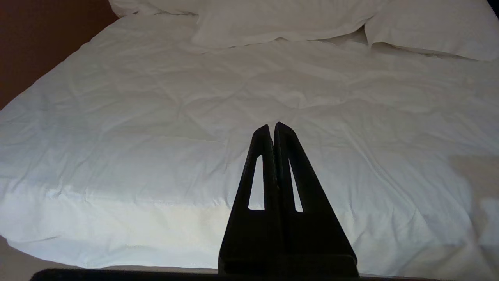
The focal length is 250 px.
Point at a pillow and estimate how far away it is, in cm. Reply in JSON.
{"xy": [238, 22], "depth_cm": 90.2}
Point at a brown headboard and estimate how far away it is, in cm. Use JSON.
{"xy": [47, 26], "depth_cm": 160.7}
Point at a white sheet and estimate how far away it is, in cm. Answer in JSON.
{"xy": [127, 130], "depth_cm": 59.8}
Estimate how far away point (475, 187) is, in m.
0.460
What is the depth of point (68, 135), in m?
0.588
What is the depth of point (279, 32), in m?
0.910
